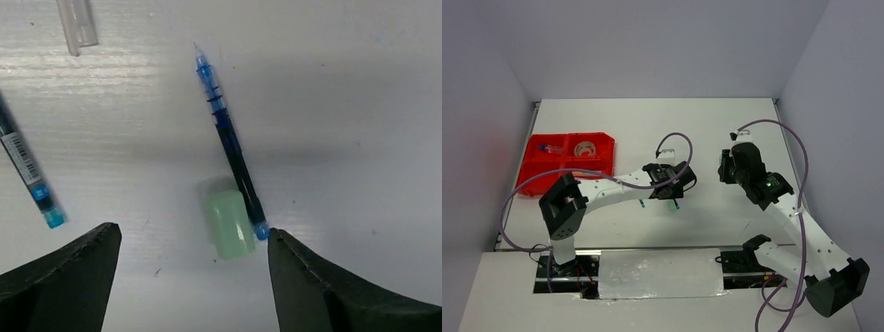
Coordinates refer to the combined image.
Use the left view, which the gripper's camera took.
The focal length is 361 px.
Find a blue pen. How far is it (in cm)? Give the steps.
Position in the image: (229, 145)
Edges: (198, 48), (263, 239)
Apparent size = √((263 − 198)² + (239 − 48)²) = 202 px
True size ≈ 12.0 cm
Depth = focal length × true size / apparent size = 361 × 12.0 / 202 = 21.4 cm
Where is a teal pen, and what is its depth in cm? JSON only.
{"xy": [0, 122], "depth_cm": 19.7}
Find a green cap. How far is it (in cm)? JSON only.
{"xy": [231, 225], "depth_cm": 21.4}
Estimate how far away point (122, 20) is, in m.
0.192
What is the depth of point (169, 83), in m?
0.202
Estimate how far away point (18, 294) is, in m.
0.076
